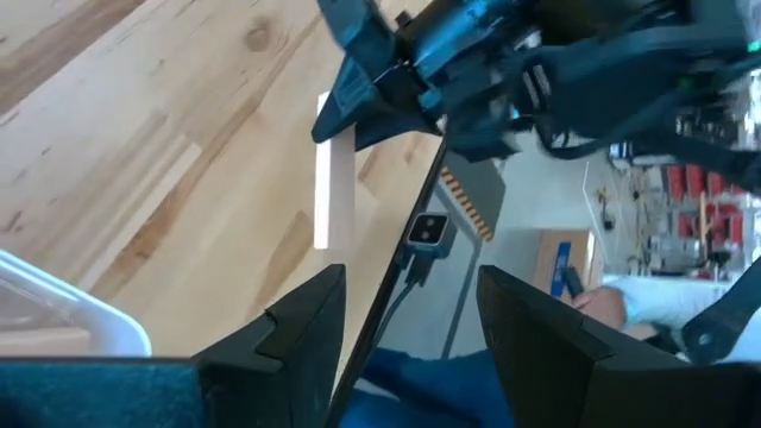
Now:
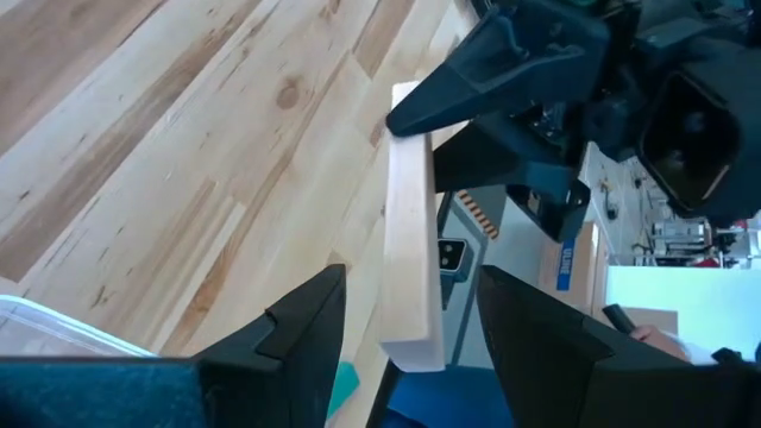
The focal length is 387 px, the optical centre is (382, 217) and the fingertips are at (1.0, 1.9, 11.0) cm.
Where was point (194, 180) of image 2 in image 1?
[140, 110]
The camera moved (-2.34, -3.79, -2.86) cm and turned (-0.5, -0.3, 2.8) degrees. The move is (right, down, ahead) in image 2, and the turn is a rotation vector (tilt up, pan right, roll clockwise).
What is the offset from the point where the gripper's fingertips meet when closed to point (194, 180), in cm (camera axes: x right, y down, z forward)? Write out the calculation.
Same point in image 1: (140, 110)
Lens distortion: small
With the camera's turn undone = (140, 110) rotated by (0.5, 0.3, -2.8) degrees = (137, 119)
Shift in y = 119 − 180 = -61 px
Pixels from centre = 119 − 217 = -98 px
Depth = (focal length × move down − pixels from centre × move ahead) ÷ shift = (387 × (-3.79) − (-98) × (-2.86)) ÷ (-61) = (-1466.73 − 280.28) ÷ (-61) = -1747.01 ÷ (-61) = 28.6 cm
Right of the camera ≈ -14.1 cm
Down from the camera ≈ -2.8 cm
Offset = (right, down, depth) − fingertips = (-14.1, -2.8, 28.6) − (1.0, 1.9, 11.0) = (-15.1, -4.7, 17.6) cm
Between the fingers? no
